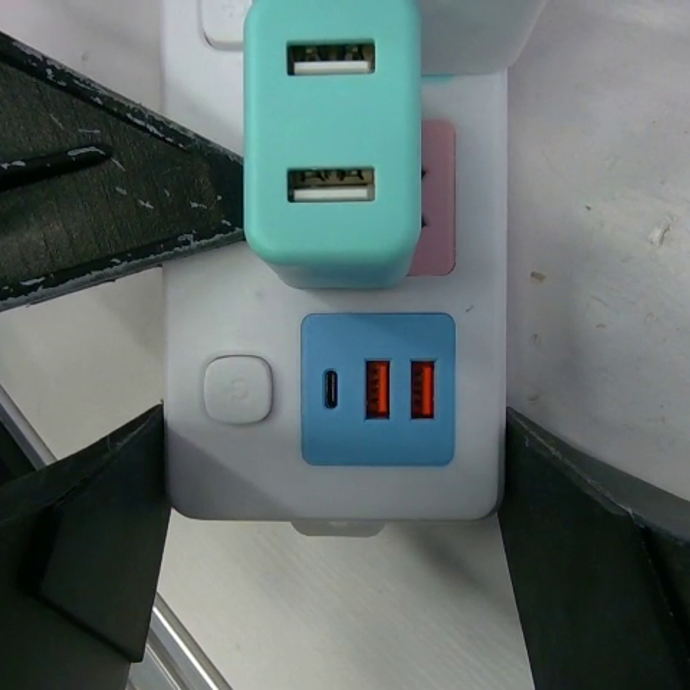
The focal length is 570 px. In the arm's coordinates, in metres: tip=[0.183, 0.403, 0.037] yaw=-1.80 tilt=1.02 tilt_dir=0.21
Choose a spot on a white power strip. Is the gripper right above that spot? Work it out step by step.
White power strip: pixel (237, 467)
Spot straight below the gripper: (335, 422)
Gap right in the picture ≈ -0.004 m
Gap up in the picture ≈ -0.007 m
Picture right, in the arm's axes = (cos(yaw), sin(yaw)) = (cos(-1.80), sin(-1.80)) = (-0.227, -0.974)
Picture up, in the arm's axes = (-sin(yaw), cos(yaw)) = (0.974, -0.227)
Move = gap right · picture right + gap up · picture up = -0.004 · (-0.227, -0.974) + (-0.007) · (0.974, -0.227) = (-0.006, 0.005) m
Goal = tip + move = (0.183, 0.403) + (-0.006, 0.005) = (0.177, 0.408) m
Distance to move = √((-0.006)² + 0.005²) = 0.008 m
Lined up (within 0.02 m)? 0.008 < 0.02, so yes
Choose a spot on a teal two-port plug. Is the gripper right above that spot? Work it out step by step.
Teal two-port plug: pixel (334, 65)
Spot straight below the gripper: (335, 422)
Gap right in the picture ≈ 0.034 m
Gap up in the picture ≈ 0.064 m
Picture right, in the arm's axes = (cos(yaw), sin(yaw)) = (cos(-1.80), sin(-1.80)) = (-0.227, -0.974)
Picture up, in the arm's axes = (-sin(yaw), cos(yaw)) = (0.974, -0.227)
Move = gap right · picture right + gap up · picture up = 0.034 · (-0.227, -0.974) + 0.064 · (0.974, -0.227) = (0.055, -0.048) m
Goal = tip + move = (0.183, 0.403) + (0.055, -0.048) = (0.238, 0.355) m
Distance to move = √(0.055² + (-0.048)²) = 0.073 m
Lined up (within 0.02 m)? 0.073 ≥ 0.02, so no
